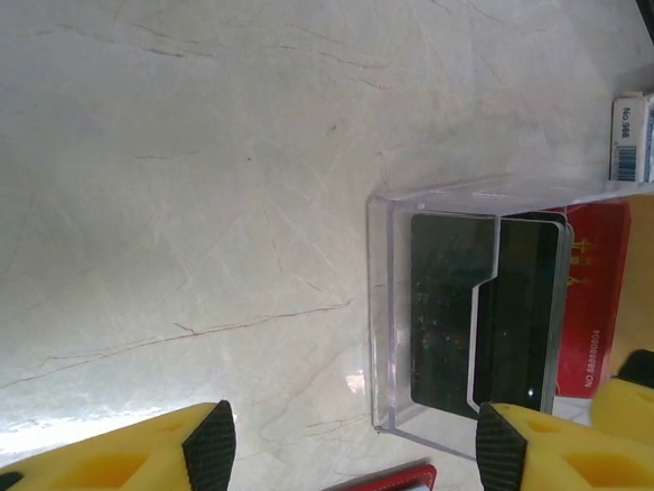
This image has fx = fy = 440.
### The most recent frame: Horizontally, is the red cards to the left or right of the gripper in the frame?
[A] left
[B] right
B

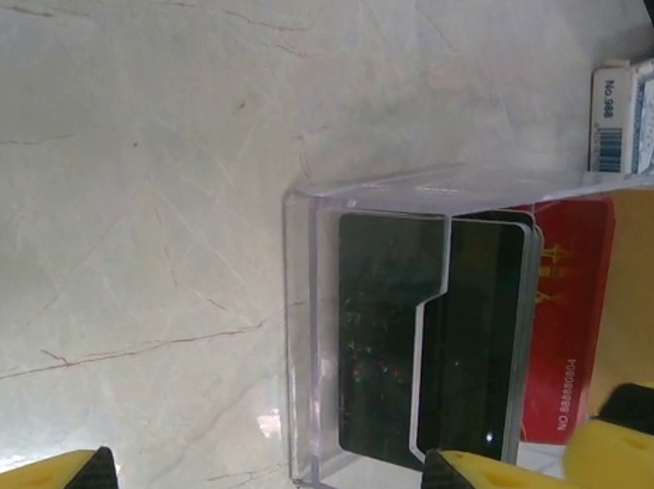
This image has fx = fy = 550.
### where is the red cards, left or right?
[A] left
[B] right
B

